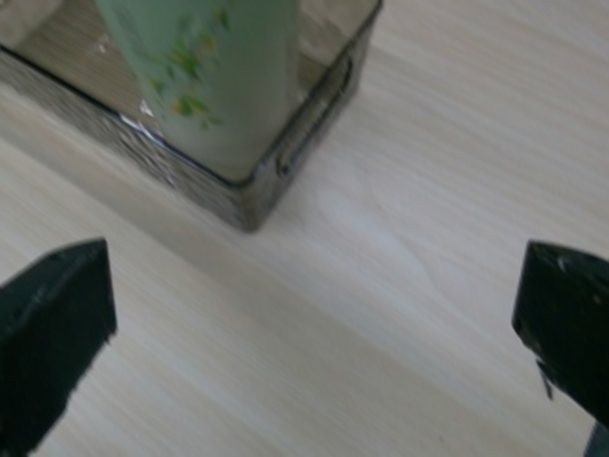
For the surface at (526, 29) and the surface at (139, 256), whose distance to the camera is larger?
The surface at (526, 29)

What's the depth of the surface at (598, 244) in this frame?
28.3 cm

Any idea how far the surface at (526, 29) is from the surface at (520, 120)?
8.9 cm

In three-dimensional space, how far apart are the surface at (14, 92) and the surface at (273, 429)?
31.3 cm

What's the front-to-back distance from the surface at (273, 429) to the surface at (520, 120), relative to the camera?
7.7 cm

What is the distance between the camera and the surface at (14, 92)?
30.7 cm

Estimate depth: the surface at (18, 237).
26.7 cm

